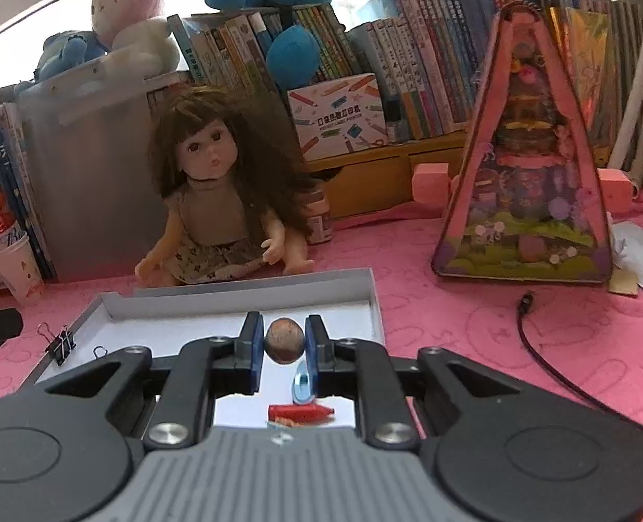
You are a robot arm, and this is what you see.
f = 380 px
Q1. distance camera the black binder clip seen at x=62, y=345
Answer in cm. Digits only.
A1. 30.7

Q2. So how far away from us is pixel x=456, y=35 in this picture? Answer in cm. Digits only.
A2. 45.6

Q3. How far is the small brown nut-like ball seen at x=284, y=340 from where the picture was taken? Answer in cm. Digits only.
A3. 12.9

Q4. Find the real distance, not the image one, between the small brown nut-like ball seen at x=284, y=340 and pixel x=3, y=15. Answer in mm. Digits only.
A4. 888

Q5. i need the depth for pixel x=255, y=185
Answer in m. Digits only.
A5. 0.422

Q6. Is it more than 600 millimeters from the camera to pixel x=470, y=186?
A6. no

